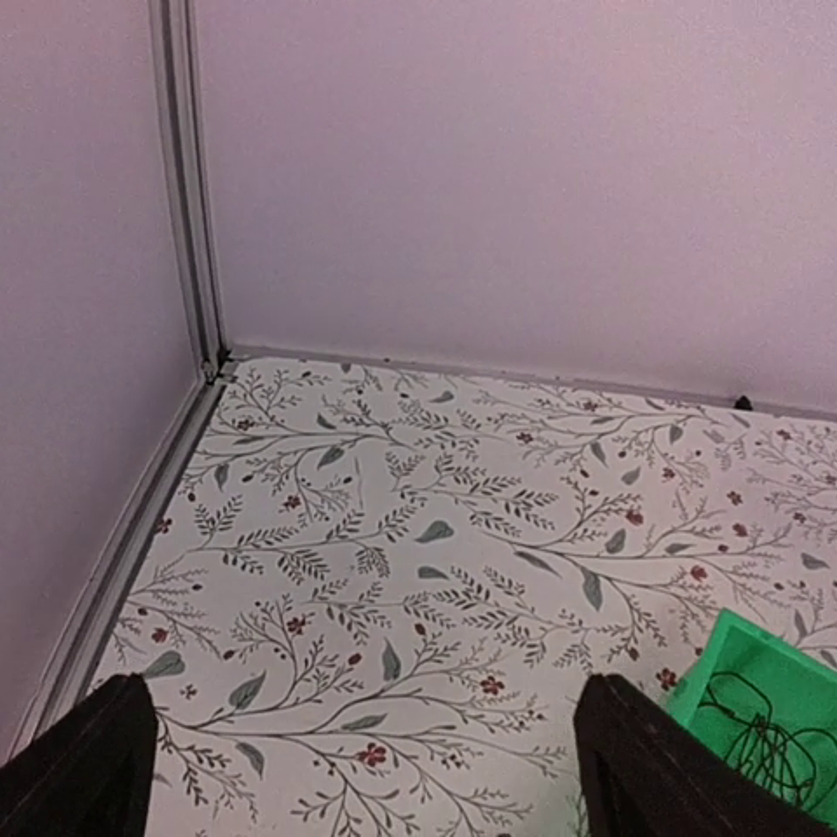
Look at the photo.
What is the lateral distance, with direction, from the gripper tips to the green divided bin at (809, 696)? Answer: right: 0.281 m
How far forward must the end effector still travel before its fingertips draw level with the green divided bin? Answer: approximately 0.107 m
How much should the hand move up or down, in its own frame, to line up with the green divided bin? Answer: down: 0.194 m
